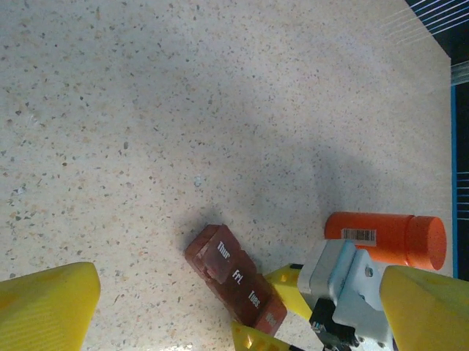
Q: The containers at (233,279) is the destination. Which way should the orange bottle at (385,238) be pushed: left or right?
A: left
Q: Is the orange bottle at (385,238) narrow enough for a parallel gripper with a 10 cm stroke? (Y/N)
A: Y
